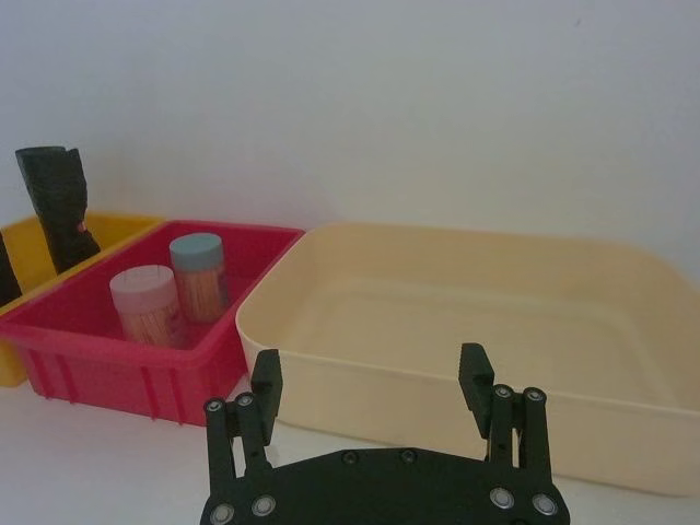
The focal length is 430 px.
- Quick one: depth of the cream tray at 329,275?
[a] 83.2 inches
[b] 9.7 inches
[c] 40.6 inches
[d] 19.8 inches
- d
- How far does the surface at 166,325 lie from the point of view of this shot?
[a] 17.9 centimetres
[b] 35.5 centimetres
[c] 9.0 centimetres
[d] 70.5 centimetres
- b
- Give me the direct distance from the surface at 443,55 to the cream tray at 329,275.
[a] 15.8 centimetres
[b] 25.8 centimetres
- b
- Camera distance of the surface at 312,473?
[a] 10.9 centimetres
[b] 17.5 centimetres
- a
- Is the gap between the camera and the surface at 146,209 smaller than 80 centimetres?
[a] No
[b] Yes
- b
